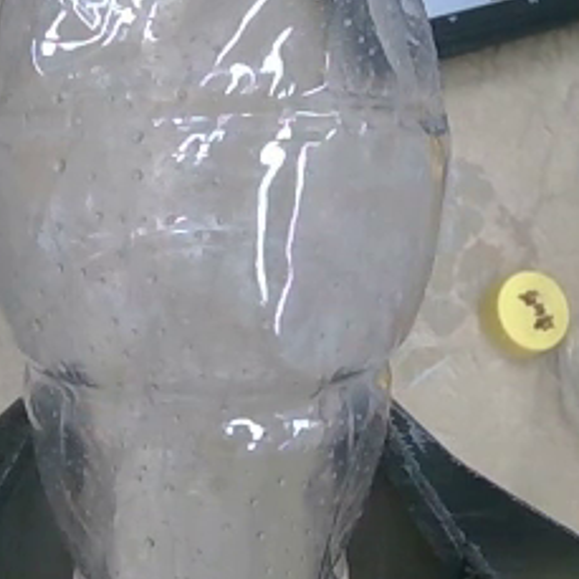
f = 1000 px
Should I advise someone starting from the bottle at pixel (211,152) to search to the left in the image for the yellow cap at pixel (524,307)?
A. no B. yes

A

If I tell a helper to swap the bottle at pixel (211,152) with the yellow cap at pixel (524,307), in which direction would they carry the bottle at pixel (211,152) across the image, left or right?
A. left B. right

B

